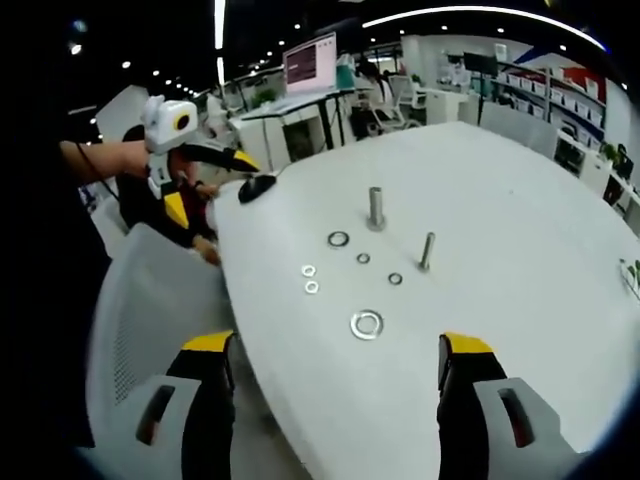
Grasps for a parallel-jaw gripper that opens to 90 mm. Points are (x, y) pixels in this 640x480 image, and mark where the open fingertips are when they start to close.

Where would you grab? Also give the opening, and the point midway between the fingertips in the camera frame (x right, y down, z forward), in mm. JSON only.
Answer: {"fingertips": [[365, 204], [387, 210]], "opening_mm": 36, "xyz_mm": [71, -54, 303]}

